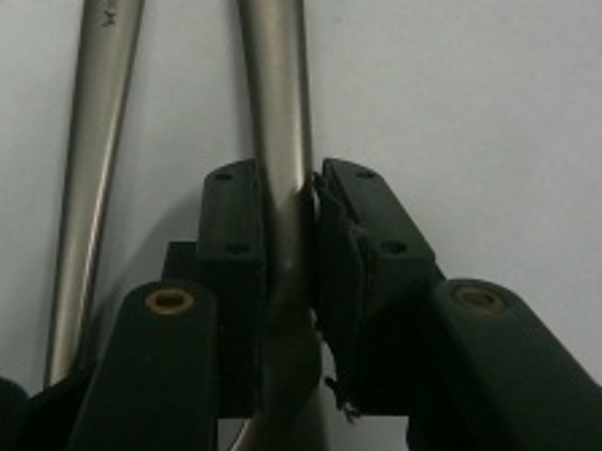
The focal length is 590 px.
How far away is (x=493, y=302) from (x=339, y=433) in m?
0.033

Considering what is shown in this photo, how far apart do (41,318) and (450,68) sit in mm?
93

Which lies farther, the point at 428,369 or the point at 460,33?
the point at 460,33

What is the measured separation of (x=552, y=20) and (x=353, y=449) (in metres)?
0.095

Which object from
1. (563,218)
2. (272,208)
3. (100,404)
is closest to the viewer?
(100,404)

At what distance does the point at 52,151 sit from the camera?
10.8cm

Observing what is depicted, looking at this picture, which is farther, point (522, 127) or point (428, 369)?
point (522, 127)

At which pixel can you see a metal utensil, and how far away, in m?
(275, 30), 0.105 m

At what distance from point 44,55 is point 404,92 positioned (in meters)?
0.073

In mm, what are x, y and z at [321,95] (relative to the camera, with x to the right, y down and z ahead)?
(4, -25, 113)

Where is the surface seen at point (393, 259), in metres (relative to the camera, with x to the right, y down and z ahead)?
(0.011, 0.004, 0.075)

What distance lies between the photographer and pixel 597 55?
0.125 metres

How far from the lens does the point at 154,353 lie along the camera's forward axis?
0.061 metres

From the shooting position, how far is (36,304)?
10.3 centimetres

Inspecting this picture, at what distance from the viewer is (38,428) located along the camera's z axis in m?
0.058

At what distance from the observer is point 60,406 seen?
63 millimetres

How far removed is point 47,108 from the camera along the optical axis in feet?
0.361

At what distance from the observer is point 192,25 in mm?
116
